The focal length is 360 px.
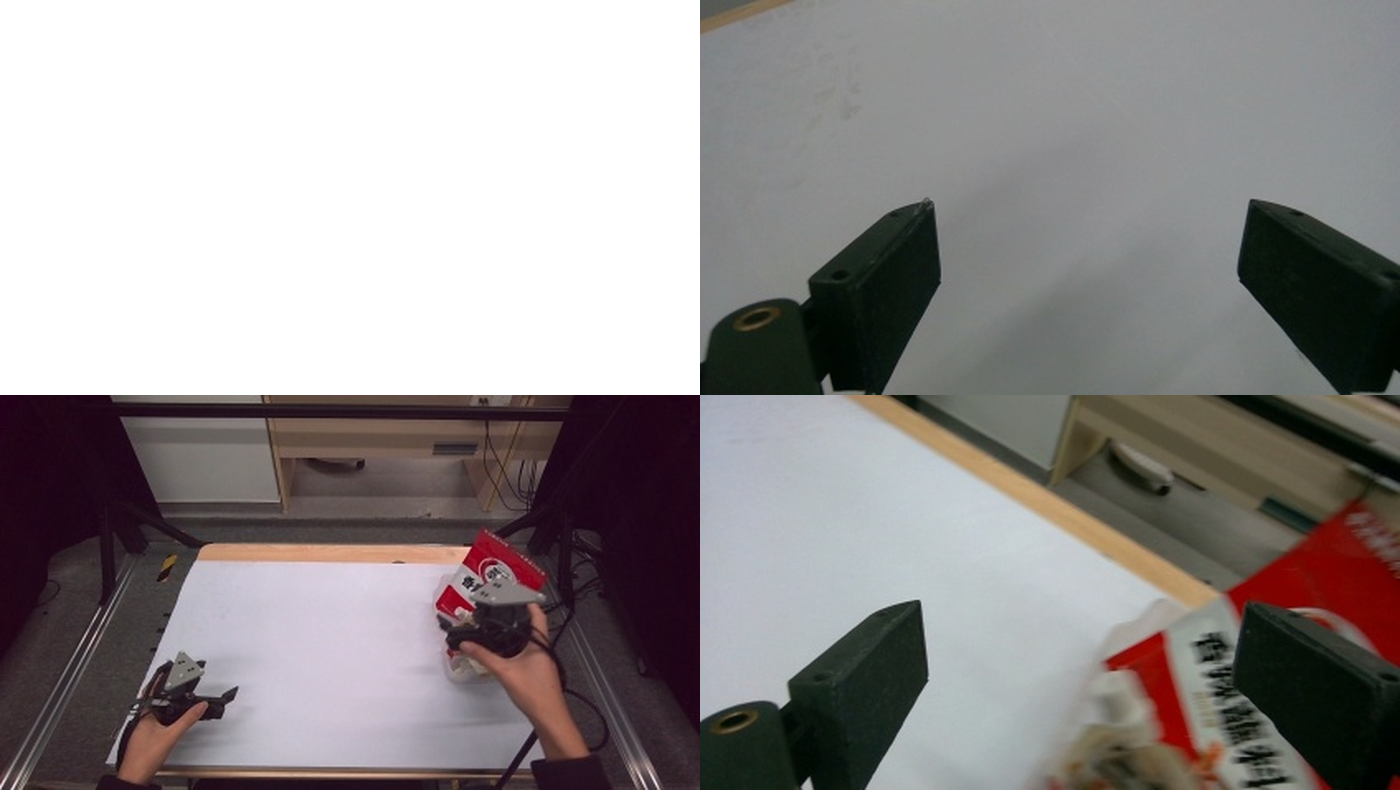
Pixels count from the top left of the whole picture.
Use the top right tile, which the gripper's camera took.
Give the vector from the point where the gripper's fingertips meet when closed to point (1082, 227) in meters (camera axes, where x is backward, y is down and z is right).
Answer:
(-0.045, 0.006, 0.004)

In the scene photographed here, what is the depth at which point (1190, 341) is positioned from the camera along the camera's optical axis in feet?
0.421

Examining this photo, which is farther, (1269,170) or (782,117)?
(782,117)

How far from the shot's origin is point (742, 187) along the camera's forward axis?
7.69 inches

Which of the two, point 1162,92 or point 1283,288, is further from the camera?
point 1162,92

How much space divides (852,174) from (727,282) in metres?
0.073

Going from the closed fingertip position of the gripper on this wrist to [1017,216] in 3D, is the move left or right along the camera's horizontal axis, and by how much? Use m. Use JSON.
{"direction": "left", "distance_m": 0.025}

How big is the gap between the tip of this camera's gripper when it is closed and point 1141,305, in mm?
49

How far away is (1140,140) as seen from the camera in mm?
182

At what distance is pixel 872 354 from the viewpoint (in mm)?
67

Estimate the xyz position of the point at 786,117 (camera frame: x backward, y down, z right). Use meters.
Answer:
(-0.224, -0.051, -0.167)

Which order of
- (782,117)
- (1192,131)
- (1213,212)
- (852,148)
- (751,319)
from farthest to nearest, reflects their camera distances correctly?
(782,117), (852,148), (1192,131), (1213,212), (751,319)

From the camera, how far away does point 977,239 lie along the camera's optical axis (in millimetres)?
162

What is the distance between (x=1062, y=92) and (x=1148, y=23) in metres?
0.084

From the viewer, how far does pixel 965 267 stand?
155mm

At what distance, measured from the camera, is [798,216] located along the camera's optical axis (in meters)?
0.180

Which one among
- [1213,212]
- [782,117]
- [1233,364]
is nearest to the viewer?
[1233,364]

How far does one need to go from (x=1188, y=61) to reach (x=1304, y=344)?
178 mm

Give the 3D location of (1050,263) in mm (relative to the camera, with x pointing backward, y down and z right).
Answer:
(-151, 28, 0)

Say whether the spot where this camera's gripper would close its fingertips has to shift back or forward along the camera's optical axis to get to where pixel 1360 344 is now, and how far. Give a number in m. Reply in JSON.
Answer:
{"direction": "back", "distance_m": 0.051}

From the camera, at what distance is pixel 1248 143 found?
0.174m

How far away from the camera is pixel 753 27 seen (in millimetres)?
294

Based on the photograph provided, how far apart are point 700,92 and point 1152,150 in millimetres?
307

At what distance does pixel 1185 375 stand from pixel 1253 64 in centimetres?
17.4

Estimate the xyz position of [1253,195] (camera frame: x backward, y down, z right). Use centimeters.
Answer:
(-15.8, -0.1, 9.0)

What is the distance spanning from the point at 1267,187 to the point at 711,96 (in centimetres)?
34.8

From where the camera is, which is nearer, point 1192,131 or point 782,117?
point 1192,131
